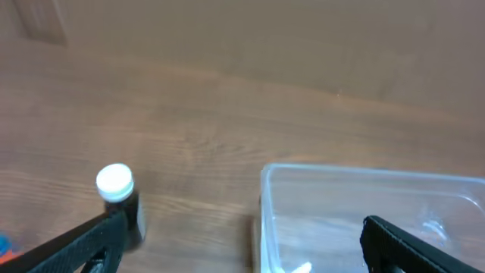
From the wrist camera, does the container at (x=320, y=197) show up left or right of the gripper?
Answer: right
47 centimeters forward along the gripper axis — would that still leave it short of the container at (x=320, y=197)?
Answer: no
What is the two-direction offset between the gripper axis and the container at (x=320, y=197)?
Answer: right by 10.6 centimeters; down by 15.1 centimeters
